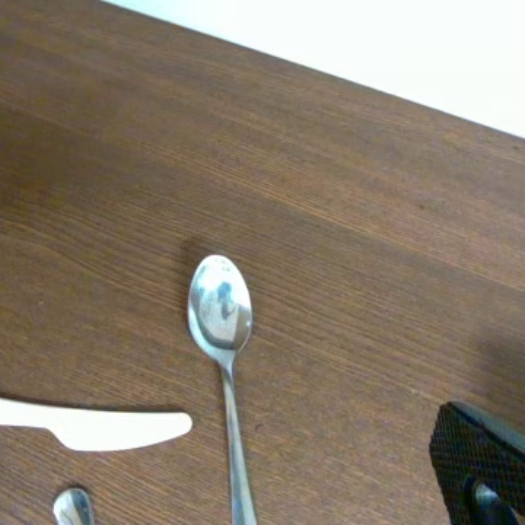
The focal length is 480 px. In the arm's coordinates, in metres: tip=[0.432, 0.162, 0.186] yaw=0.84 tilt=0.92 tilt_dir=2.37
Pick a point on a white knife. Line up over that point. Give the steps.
White knife: at (92, 430)
Spot straight below the gripper: (191, 476)
Gap right in the image ≈ -0.058 m
Gap up in the image ≈ 0.023 m
Image right, in the arm's axes = (cos(yaw), sin(yaw)) = (cos(0.84), sin(0.84)) = (0.667, 0.745)
Image up, in the arm's axes = (-sin(yaw), cos(yaw)) = (-0.745, 0.667)
Move = gap right × image right + gap up × image up = -0.058 × (0.667, 0.745) + 0.023 × (-0.745, 0.667) = (-0.056, -0.028) m
Goal = tip + move = (0.432, 0.162) + (-0.056, -0.028) = (0.376, 0.134) m
Distance to move = √((-0.056)² + (-0.028)²) = 0.063 m
Lined up before the move (within 0.02 m)? 0.063 ≥ 0.02, so no
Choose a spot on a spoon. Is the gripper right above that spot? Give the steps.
Spoon: at (219, 296)
Spot straight below the gripper: (191, 476)
Gap right in the image ≈ 0.014 m
Gap up in the image ≈ 0.103 m
Image right, in the arm's axes = (cos(yaw), sin(yaw)) = (cos(0.84), sin(0.84)) = (0.667, 0.745)
Image up, in the arm's axes = (-sin(yaw), cos(yaw)) = (-0.745, 0.667)
Move = gap right × image right + gap up × image up = 0.014 × (0.667, 0.745) + 0.103 × (-0.745, 0.667) = (-0.067, 0.079) m
Goal = tip + move = (0.432, 0.162) + (-0.067, 0.079) = (0.365, 0.241) m
Distance to move = √((-0.067)² + 0.079²) = 0.104 m
Lined up (within 0.02 m)? 0.104 ≥ 0.02, so no
